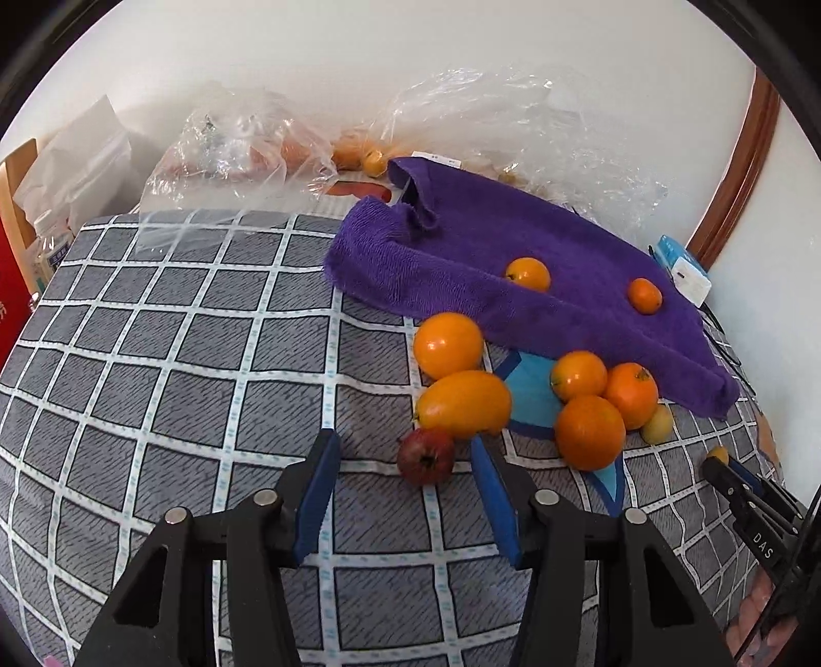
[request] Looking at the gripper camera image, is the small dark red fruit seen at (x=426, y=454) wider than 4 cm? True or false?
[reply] false
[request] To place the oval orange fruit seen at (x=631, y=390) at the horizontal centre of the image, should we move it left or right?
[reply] left
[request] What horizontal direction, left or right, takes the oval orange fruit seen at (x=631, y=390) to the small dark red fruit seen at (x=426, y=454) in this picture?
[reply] left
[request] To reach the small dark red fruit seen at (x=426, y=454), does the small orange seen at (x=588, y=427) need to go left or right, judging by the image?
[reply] left
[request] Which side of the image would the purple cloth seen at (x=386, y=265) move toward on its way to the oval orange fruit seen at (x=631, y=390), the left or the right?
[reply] right
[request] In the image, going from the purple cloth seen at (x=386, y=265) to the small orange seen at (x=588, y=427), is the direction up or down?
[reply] down
